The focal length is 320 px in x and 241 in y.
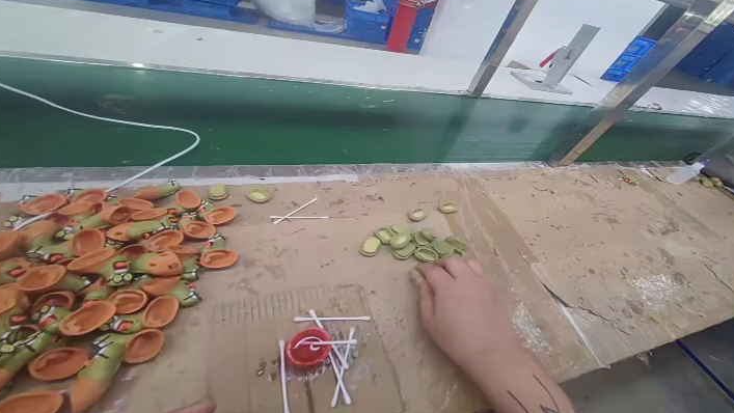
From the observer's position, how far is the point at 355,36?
115.27 inches

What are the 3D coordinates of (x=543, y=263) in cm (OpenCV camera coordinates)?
(26.5, 11.1, 48.1)

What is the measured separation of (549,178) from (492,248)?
0.29 m

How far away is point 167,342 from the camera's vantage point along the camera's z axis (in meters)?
0.37

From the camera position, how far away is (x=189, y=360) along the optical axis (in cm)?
35.9

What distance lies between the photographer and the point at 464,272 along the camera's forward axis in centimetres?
36.9

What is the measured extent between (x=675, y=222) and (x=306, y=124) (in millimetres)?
822

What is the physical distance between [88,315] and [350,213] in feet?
0.93

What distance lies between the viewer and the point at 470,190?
1.870 ft

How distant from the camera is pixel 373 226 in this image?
482 millimetres

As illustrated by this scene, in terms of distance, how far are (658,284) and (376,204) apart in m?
0.47

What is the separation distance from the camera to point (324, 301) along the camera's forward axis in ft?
1.31

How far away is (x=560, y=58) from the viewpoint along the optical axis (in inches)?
39.93

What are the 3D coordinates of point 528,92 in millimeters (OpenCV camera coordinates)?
(586, -540, 1035)

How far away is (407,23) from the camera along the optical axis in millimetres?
1493

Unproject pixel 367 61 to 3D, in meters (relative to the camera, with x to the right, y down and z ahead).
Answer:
(-0.003, -0.657, 1.026)
